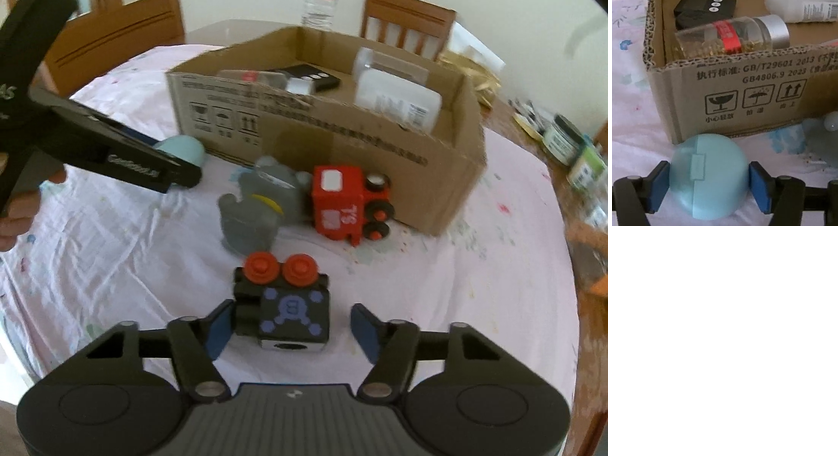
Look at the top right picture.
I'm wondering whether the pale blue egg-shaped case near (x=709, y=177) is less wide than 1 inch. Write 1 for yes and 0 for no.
0
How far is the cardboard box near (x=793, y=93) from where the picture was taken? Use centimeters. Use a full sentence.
The z-distance from the camera to the cardboard box near (x=793, y=93) is 15.4 centimeters.
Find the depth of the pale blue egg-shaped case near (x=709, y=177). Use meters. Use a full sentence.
The z-distance from the camera to the pale blue egg-shaped case near (x=709, y=177) is 0.129 meters.
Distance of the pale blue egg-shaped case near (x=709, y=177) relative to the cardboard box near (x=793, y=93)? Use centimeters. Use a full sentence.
distance from the cardboard box near (x=793, y=93) to the pale blue egg-shaped case near (x=709, y=177) is roughly 7.8 centimeters
